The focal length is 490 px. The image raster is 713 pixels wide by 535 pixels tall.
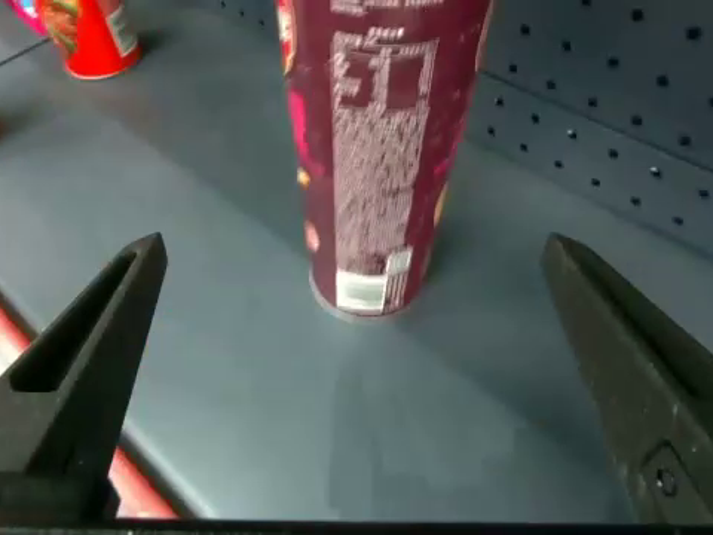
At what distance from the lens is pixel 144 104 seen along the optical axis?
0.362m

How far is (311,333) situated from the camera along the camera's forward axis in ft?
0.854

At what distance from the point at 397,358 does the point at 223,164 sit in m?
0.179

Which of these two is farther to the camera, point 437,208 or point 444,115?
point 437,208

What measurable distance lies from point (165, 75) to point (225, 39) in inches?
2.60

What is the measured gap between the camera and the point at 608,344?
0.324 feet

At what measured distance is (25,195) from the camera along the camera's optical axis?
306mm

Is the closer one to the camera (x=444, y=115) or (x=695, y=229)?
(x=444, y=115)

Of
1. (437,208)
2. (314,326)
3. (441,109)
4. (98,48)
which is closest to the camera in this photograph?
(441,109)

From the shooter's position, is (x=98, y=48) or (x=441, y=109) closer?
(x=441, y=109)

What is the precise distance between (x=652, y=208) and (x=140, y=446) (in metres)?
0.304

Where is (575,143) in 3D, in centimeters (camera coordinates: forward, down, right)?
(30.0, -7.3, 12.9)

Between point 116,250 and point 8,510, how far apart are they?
0.251m

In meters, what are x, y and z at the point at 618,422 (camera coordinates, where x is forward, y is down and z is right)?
(0.095, 0.029, 0.049)

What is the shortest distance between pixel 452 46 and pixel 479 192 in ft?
0.625

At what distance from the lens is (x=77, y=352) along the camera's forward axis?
0.277ft

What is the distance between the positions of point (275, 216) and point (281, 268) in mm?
40

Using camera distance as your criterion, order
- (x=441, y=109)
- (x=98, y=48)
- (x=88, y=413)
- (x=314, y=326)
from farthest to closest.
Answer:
(x=98, y=48) > (x=314, y=326) > (x=441, y=109) > (x=88, y=413)

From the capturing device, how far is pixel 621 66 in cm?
25.7

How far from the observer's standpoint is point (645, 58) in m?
0.247

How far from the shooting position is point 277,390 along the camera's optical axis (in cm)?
24.1

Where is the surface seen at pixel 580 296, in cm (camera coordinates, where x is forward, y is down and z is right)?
(11.0, 0.6, 4.8)

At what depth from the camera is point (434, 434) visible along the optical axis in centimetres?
23.4
